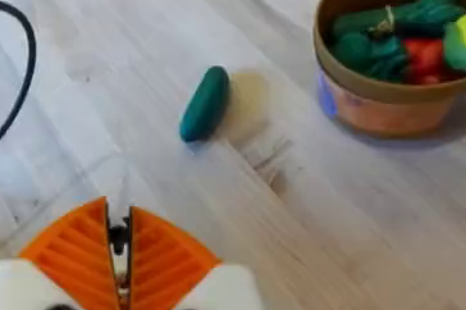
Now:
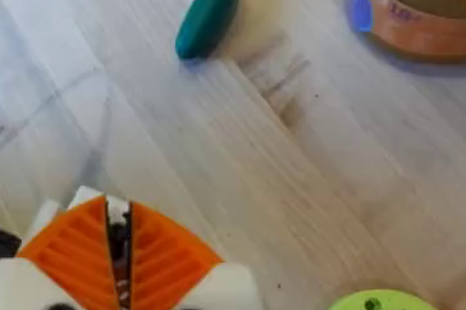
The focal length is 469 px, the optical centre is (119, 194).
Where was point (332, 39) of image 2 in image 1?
[309, 122]
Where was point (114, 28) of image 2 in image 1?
[130, 120]
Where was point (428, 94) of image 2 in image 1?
[393, 164]
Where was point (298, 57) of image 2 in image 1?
[283, 137]
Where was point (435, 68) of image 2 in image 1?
[397, 143]
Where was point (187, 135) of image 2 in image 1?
[192, 203]
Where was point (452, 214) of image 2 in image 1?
[423, 264]
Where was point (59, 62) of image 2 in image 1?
[84, 147]
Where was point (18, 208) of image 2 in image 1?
hidden
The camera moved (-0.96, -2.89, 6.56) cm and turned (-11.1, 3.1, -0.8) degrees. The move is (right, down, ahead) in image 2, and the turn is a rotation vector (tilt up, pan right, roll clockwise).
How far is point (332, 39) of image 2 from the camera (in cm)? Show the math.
Match in image 1: (309, 122)
Lens distortion: small
Without the rotation = (309, 122) rotated by (11.1, -3.1, 0.8) degrees = (290, 30)
Parallax in x = 290 − 332 = -42 px
Pixels from centre = 290 − 119 = 171 px
Depth = (focal length × move right − pixels from centre × move ahead) ÷ parallax = (469 × (-0.96) − 171 × 6.56) ÷ (-42) = (-450.24 − 1121.76) ÷ (-42) = -1572 ÷ (-42) = 37.4 cm
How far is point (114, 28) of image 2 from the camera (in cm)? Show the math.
Match in image 1: (130, 120)
Lens distortion: small
Without the rotation = (130, 120) rotated by (11.1, -3.1, 0.8) degrees = (106, 23)
Parallax in x = 106 − 114 = -8 px, too small to triangulate
Depth ≈ 42.1 cm
